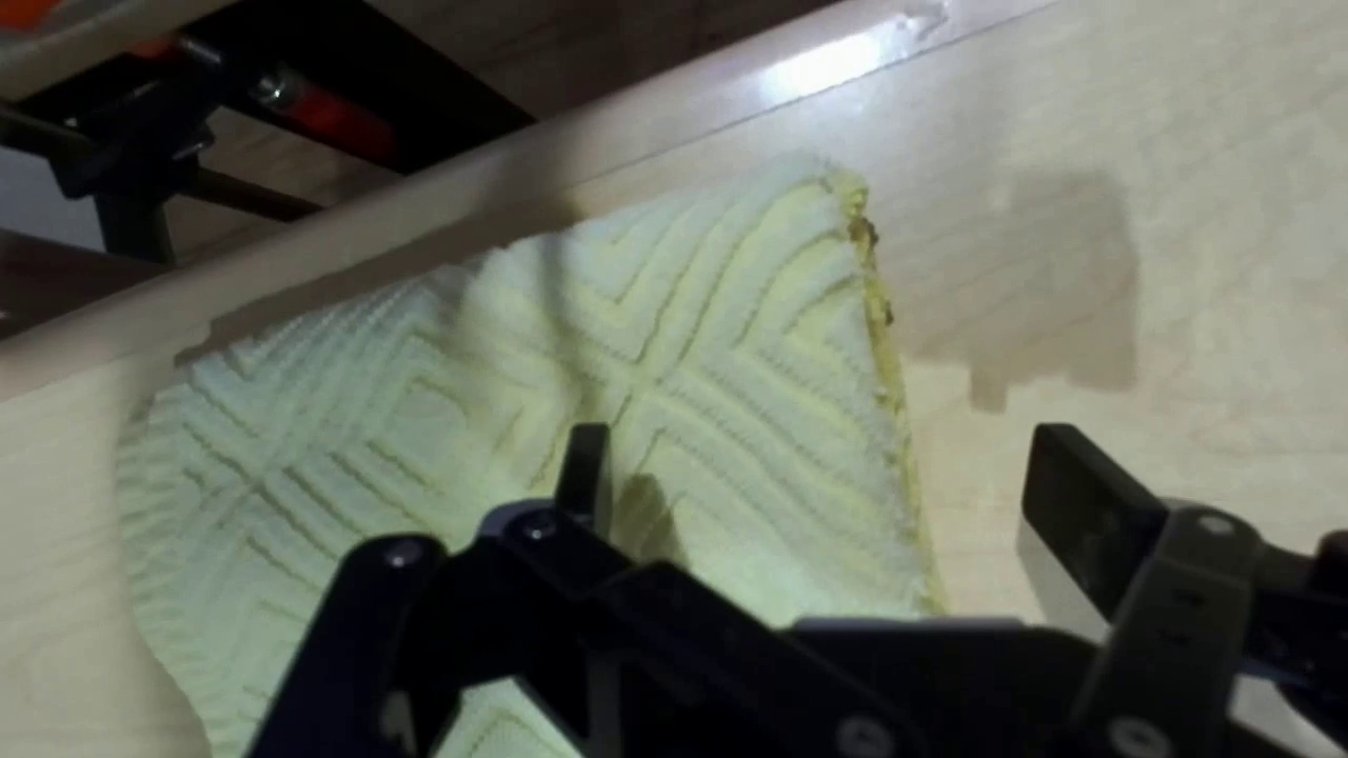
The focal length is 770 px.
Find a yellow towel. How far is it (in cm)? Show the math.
Pixel: (464, 412)
Edges: (121, 536), (901, 376)
Size in pixels = √((901 - 121)² + (536 - 376)²) = 796 px
Physical size ≈ 21.1 cm
Depth = focal length × physical size / size in pixels = 770 × 21.1 / 796 = 20.4 cm
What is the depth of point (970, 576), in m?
0.193
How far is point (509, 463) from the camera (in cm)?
18.7
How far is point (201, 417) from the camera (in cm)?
21.1
